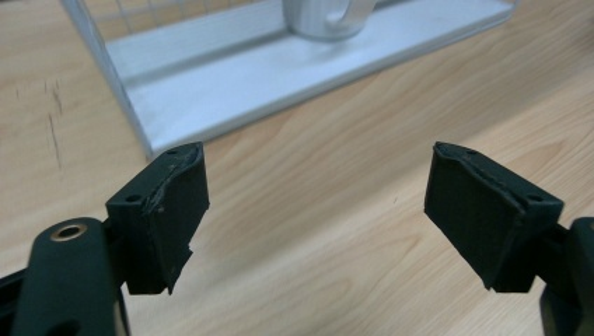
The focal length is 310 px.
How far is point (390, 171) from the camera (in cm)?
20.6
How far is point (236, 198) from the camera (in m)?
0.191
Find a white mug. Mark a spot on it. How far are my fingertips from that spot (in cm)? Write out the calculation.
Where the fingertips would meet: pixel (310, 155), depth ≈ 10.8 cm
White mug: pixel (328, 20), depth ≈ 26.1 cm
Forward = object depth − fingertip depth = 26.1 − 10.8 = 15.3 cm
Right of the fingertips ≈ 2.2 cm
Down from the fingertips ≈ -12.3 cm
Total distance = √(forward² + right² + down²) = √(15.3² + 2.2² + (-12.3)²) = 19.8 cm
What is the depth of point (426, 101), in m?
0.250
